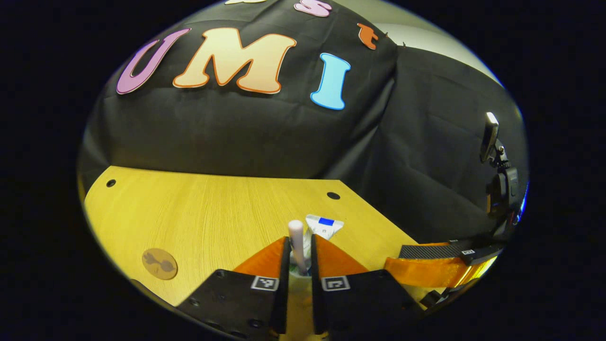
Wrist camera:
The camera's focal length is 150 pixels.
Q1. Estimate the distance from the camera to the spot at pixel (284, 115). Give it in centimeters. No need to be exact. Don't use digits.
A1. Fifty centimetres

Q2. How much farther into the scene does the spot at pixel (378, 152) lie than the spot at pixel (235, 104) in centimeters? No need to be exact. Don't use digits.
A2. Thirty centimetres

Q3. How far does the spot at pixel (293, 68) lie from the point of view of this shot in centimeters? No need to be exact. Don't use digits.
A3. Forty-two centimetres

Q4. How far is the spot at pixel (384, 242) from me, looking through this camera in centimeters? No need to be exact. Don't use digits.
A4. Thirty-five centimetres

